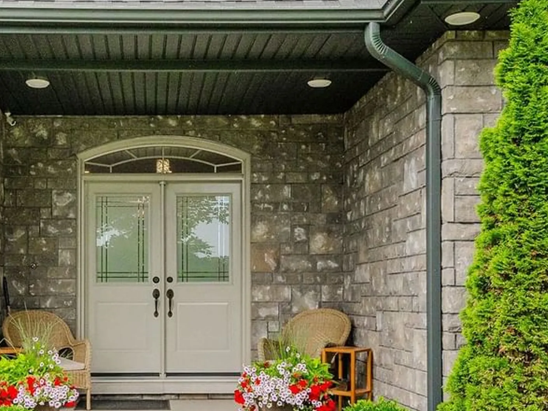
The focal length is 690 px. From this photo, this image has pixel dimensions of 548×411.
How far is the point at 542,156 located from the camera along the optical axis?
3.94m

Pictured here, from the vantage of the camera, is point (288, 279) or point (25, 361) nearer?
point (25, 361)

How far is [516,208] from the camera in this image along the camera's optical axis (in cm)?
393

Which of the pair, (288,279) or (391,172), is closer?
(391,172)

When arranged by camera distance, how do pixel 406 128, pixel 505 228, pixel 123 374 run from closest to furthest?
pixel 505 228, pixel 406 128, pixel 123 374

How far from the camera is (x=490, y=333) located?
3869 mm

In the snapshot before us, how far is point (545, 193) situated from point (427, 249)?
2.55 feet

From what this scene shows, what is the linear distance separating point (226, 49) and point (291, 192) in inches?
94.3

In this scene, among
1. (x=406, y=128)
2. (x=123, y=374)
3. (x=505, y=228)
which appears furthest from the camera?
(x=123, y=374)

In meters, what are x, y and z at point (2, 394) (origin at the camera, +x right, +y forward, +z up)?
(-1.88, 4.43, -1.30)

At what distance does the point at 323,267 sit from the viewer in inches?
267

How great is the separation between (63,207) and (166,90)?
63.5 inches

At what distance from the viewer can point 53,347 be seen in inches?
237

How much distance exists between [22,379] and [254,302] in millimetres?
2677

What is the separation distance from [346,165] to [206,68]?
88.3 inches

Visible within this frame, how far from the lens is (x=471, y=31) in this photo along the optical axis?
14.8 feet

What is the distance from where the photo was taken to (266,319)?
21.8 feet

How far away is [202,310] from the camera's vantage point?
676 cm

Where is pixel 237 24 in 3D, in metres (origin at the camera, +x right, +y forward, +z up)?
(-0.24, 4.27, 1.05)

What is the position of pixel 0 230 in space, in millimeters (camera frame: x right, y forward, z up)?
(-2545, 6126, -231)

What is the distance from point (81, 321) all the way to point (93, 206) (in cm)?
116

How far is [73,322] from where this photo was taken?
641 centimetres
